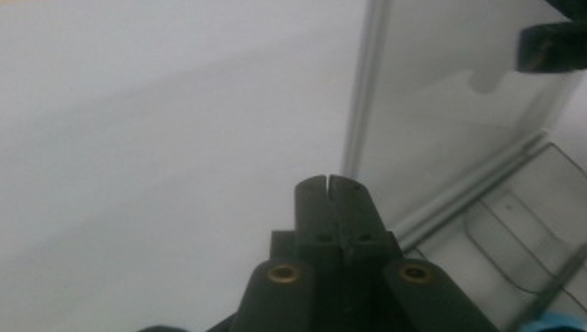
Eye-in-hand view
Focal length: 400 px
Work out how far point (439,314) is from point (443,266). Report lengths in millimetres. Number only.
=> 178
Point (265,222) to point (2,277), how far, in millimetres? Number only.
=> 118
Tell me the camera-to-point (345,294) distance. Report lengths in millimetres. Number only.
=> 77
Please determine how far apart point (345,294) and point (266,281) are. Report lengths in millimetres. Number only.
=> 17
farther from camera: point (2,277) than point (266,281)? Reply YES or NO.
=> YES
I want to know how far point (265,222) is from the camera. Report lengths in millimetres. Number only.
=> 209
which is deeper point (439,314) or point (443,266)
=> point (443,266)
